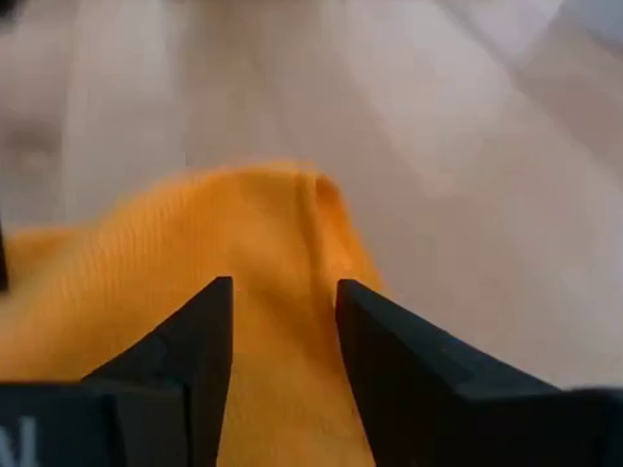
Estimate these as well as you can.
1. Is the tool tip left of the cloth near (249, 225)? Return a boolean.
false
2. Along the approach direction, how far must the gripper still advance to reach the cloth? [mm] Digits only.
34
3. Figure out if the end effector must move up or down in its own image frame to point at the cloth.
up
